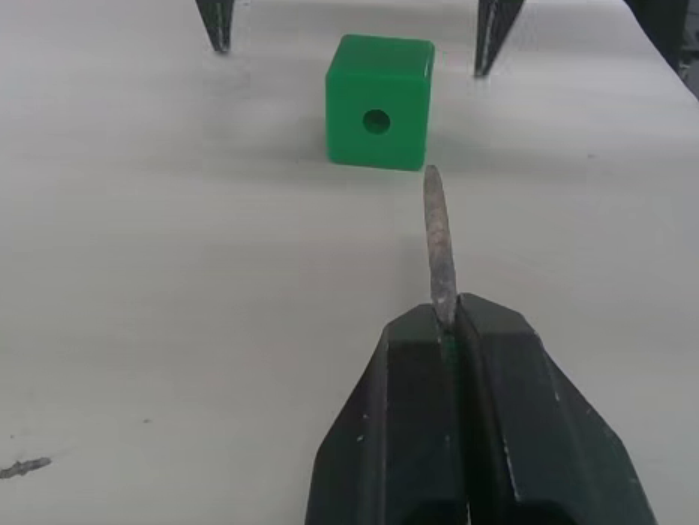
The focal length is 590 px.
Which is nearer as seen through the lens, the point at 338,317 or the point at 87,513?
the point at 87,513

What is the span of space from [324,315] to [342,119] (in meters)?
0.07

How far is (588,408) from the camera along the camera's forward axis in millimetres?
67

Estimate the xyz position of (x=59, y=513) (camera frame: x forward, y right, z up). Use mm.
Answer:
(92, -44, -38)

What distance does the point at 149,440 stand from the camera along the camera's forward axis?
0.334 feet

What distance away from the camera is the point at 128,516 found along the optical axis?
0.300 ft

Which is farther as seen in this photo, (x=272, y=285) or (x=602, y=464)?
(x=272, y=285)

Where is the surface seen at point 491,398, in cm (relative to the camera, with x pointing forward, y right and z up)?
(6.7, 1.6, -1.6)

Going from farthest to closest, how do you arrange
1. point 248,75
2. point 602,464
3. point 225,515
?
point 248,75 → point 225,515 → point 602,464

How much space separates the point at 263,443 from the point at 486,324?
45 mm

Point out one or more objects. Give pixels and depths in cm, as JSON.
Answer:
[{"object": "dark green block", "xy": [380, 101], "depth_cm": 16.0}]

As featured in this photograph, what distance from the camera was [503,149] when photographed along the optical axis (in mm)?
186

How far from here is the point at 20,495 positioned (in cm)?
9.5

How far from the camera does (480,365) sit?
0.236ft

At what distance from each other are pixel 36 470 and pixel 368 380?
0.06 m

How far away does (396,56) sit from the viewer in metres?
0.17

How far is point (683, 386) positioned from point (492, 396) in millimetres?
67

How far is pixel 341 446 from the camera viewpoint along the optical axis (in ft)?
0.22
